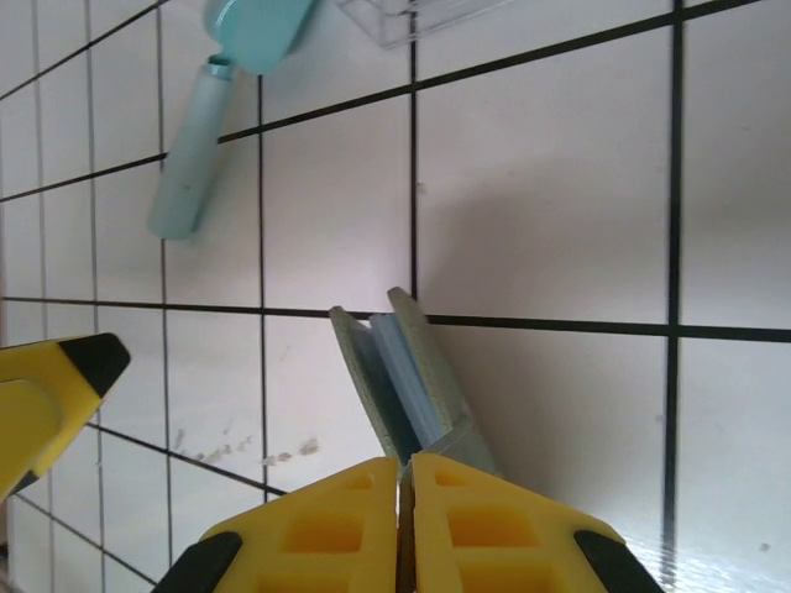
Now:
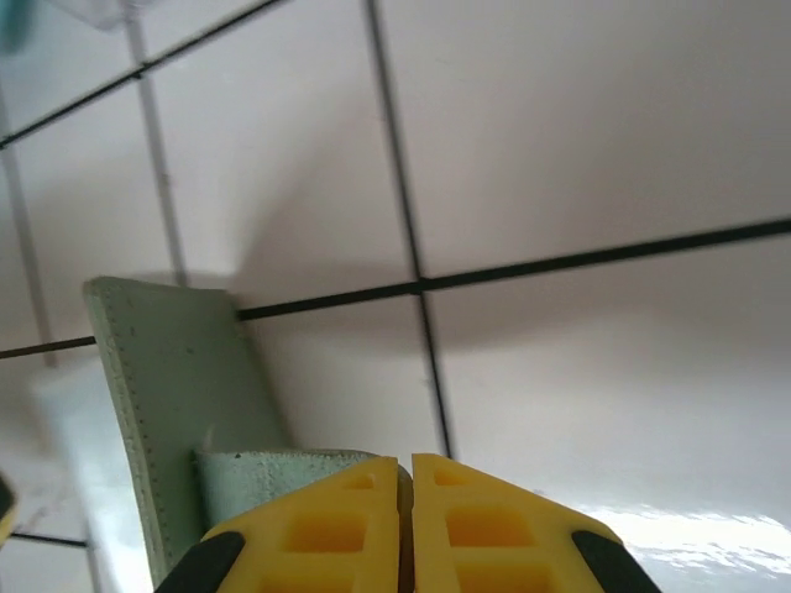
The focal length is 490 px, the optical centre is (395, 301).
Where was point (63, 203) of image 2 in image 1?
[309, 189]
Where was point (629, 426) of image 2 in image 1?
out of view
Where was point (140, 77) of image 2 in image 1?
[413, 92]
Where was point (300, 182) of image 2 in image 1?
[563, 213]
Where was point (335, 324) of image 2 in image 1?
[571, 346]
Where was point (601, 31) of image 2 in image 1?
out of view
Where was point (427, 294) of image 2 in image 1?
[679, 339]
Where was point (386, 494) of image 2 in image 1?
on the gripper
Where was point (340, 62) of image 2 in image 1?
[631, 112]
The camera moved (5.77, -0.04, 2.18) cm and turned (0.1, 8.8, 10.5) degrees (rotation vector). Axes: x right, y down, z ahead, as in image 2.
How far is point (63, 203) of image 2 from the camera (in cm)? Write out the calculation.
In image 1: (309, 189)
Lens distortion: small
Corrected for the turn = (309, 189) rotated by (-0.1, -8.8, -10.5) degrees = (209, 210)
Parallax in x = 209 - 63 = 146 px
Pixels from centre = 209 - 395 = -186 px
Depth = (focal length * move right - pixels from centre * move ahead) / parallax = (490 * 5.77 - (-186) * 2.18) / 146 = (2827.3 - (-405.48)) / 146 = 3232.78 / 146 = 22.1 cm
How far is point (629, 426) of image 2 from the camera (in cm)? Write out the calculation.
In image 1: out of view, so can't triangulate
Depth: about 12.6 cm
